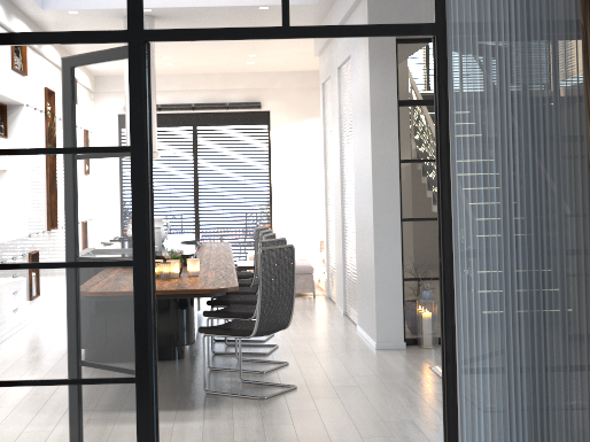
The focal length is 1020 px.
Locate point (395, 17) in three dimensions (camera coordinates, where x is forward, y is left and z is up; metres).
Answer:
(4.61, -0.45, 0.92)

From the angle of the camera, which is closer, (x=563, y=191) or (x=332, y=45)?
(x=563, y=191)

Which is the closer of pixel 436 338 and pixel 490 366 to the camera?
pixel 490 366

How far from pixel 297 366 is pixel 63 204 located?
3931 millimetres

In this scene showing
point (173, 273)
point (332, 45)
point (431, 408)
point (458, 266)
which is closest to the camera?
point (458, 266)

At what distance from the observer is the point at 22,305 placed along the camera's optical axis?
453 centimetres

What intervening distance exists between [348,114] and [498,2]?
6.15 meters

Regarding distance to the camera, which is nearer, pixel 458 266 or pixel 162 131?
pixel 458 266

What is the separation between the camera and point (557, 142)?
4.42 m

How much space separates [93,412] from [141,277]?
25.3 inches

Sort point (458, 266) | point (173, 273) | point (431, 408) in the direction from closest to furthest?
point (458, 266) → point (431, 408) → point (173, 273)

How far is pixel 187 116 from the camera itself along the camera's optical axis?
17125mm

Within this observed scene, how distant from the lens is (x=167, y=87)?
55.5 feet

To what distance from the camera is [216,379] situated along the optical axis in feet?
25.0

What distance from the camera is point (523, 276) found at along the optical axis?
174 inches

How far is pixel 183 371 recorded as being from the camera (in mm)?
7976

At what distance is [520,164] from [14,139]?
2228 mm

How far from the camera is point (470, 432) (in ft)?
14.5

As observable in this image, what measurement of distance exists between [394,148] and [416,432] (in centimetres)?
341

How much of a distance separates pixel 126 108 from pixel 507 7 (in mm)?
1723

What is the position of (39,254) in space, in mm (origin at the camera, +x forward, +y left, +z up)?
(4523, 1146, -150)

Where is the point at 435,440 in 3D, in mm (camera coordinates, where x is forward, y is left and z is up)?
(5765, -774, -1211)

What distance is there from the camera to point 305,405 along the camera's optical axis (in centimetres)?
669
